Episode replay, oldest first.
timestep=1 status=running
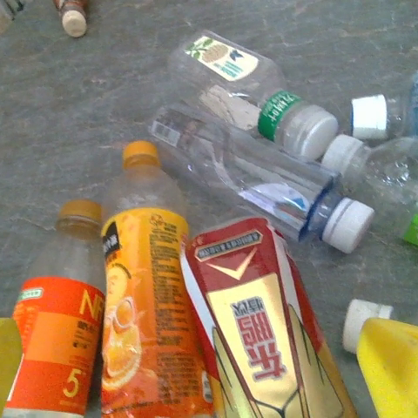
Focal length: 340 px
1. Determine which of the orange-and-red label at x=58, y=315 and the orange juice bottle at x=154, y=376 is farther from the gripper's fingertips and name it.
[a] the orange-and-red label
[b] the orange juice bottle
a
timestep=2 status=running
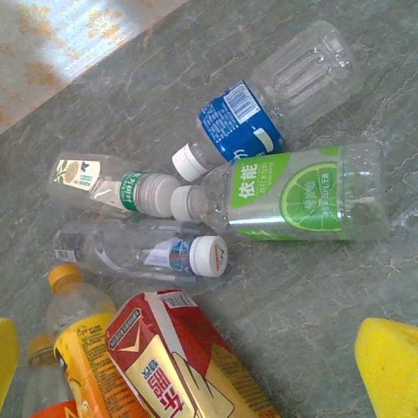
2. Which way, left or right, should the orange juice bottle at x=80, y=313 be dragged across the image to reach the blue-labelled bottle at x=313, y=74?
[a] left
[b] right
b
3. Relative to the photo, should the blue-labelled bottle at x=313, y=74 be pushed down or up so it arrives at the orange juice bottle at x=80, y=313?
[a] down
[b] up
a
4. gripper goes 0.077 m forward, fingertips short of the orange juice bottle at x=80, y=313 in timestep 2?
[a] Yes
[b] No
a
